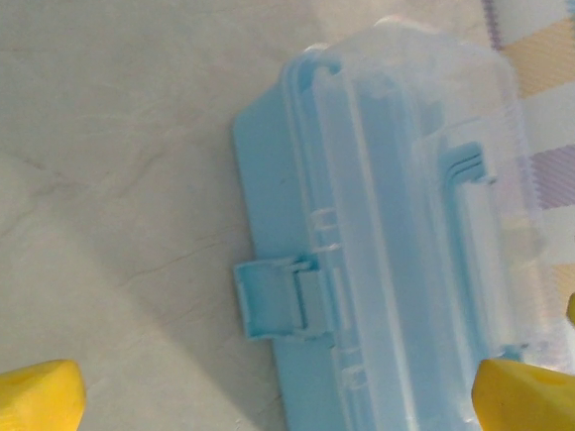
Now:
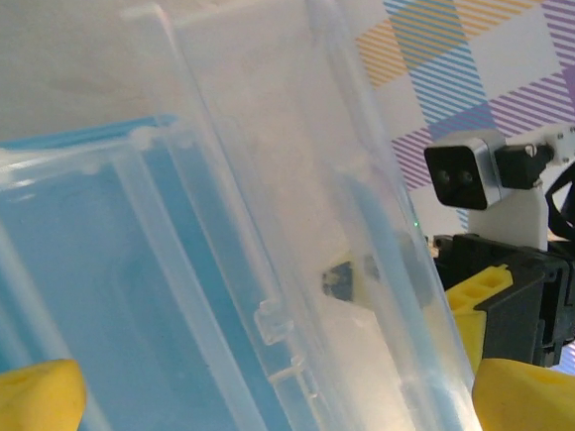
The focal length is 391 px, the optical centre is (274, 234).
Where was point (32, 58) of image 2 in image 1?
[251, 29]
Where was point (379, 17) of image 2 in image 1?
[557, 15]
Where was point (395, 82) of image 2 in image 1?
[562, 88]
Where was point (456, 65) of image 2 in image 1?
out of view
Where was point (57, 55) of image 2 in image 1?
[269, 28]
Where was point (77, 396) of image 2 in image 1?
on the gripper
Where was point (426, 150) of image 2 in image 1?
moved
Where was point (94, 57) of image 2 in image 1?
[295, 33]
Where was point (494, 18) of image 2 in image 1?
out of view
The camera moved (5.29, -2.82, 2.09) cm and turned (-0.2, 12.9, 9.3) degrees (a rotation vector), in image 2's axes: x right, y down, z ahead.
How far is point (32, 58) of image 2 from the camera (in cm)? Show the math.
Same point in image 1: (251, 29)
Lens distortion: small
Corrected for the turn = (251, 29) rotated by (0.2, -12.9, -9.3) degrees = (125, 31)
Parallax in x = 125 - 32 = 93 px
Pixels from centre = 125 - 274 = -149 px
Depth = (focal length · move right - pixels from centre · move ahead) / parallax = (391 · 5.29 - (-149) · 2.09) / 93 = (2068.39 - (-311.41)) / 93 = 2379.8 / 93 = 25.6 cm
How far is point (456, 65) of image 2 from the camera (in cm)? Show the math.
Same point in image 1: out of view, so can't triangulate
Depth by eye ≈ 55.6 cm
